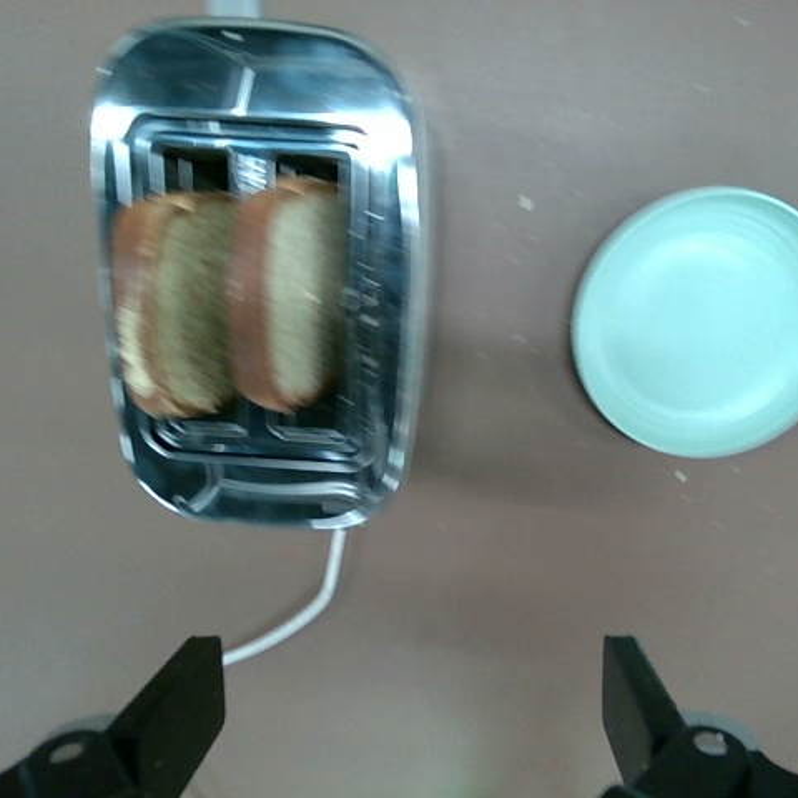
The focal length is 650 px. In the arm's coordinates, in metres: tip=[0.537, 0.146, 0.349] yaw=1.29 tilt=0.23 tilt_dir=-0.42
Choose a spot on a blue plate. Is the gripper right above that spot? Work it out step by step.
Blue plate: pixel (710, 315)
Where the gripper would land: (456, 345)
Offset right in the image ≈ 0.194 m
Offset up in the image ≈ 0.021 m
Image right, in the arm's axes = (cos(yaw), sin(yaw)) = (cos(1.29), sin(1.29)) = (0.277, 0.961)
Image up, in the arm's axes = (-sin(yaw), cos(yaw)) = (-0.961, 0.277)
Move = offset right × image right + offset up × image up = 0.194 × (0.277, 0.961) + 0.021 × (-0.961, 0.277) = (0.034, 0.192) m
Goal = tip + move = (0.537, 0.146) + (0.034, 0.192) = (0.571, 0.338) m
Distance to move = √(0.034² + 0.192²) = 0.195 m
Lined up (within 0.02 m)? 0.195 ≥ 0.02, so no
